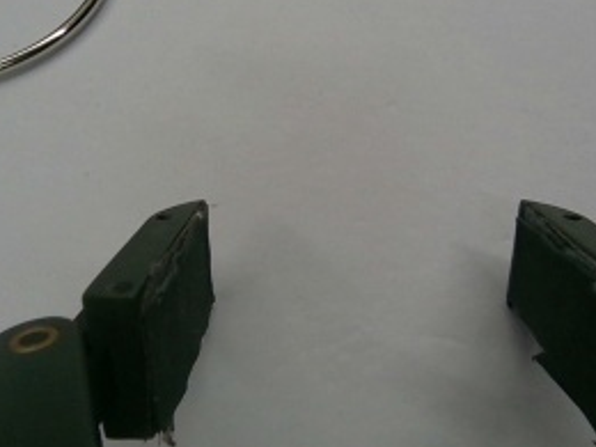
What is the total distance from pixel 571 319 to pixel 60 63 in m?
0.141

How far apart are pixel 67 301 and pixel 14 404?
61 mm

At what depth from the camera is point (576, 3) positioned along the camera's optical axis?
0.482 ft

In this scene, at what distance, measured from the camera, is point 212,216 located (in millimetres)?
119

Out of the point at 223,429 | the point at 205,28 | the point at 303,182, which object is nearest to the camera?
the point at 223,429

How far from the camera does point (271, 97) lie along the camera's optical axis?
0.134m

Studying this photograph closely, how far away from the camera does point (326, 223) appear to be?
11.7cm

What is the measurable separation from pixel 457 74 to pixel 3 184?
0.399 ft

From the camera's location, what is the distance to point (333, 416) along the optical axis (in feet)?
0.324

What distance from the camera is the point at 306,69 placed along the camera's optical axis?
13.8 cm

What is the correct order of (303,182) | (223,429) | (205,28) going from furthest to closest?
(205,28), (303,182), (223,429)

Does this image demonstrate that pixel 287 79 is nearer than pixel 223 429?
No

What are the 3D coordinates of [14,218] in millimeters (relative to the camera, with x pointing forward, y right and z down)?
(120, -67, -1)

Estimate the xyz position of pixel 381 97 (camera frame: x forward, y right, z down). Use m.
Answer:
(0.133, 0.023, -0.034)

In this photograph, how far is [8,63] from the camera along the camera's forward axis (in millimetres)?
139

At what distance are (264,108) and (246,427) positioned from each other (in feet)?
0.256

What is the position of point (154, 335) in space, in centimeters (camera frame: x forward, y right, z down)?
(6.7, -1.9, 1.5)

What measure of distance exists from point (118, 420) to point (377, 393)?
2.06 inches

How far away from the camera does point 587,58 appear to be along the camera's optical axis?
137 millimetres

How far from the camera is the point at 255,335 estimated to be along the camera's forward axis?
0.106 m

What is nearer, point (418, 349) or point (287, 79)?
point (418, 349)

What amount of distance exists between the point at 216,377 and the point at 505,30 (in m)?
0.124

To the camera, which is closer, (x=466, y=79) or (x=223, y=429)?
(x=223, y=429)
